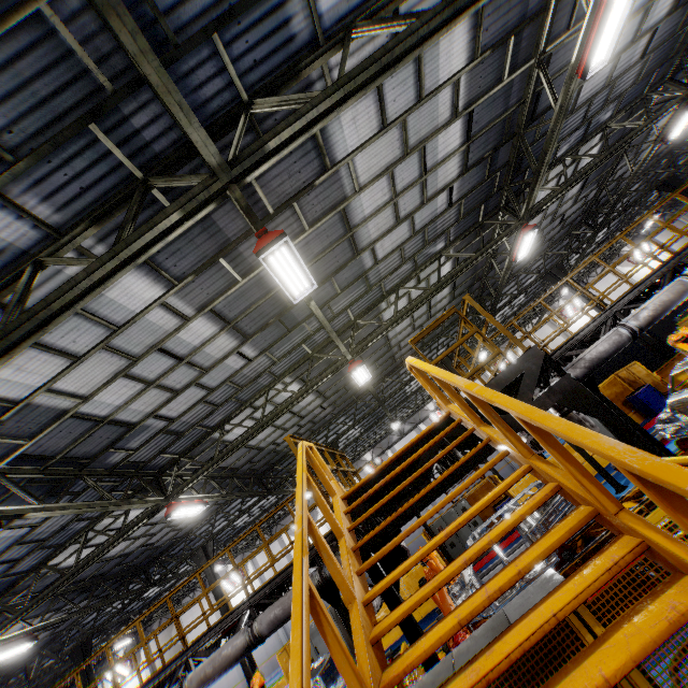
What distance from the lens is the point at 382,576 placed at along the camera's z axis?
4727 mm

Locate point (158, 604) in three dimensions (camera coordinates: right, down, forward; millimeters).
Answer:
(-4944, 6951, 9172)

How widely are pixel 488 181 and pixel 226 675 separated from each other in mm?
39864

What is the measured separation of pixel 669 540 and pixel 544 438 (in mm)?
815

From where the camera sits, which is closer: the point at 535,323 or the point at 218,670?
the point at 218,670

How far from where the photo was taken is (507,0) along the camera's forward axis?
6508 millimetres

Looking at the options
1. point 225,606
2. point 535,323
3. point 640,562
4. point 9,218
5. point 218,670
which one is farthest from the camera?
point 535,323

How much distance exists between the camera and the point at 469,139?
8.62m

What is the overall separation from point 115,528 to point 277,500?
44.6 feet

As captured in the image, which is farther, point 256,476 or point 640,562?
point 256,476

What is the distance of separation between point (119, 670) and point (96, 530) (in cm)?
3094

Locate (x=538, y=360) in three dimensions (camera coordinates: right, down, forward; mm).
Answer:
(2964, 254, 5254)

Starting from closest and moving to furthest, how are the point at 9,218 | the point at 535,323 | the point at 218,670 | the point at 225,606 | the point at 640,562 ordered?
the point at 9,218, the point at 640,562, the point at 218,670, the point at 225,606, the point at 535,323

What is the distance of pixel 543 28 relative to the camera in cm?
738

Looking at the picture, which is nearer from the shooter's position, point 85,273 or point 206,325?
point 85,273

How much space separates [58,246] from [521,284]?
75.4 feet

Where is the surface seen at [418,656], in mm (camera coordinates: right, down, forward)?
(530, 2216, 2441)

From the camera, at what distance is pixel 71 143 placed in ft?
14.2

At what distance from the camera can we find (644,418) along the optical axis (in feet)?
52.7

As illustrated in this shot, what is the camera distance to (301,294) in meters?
6.77

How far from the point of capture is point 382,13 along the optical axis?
205 inches

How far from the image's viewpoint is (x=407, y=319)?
49.4 ft

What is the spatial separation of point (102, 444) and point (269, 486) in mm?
10698
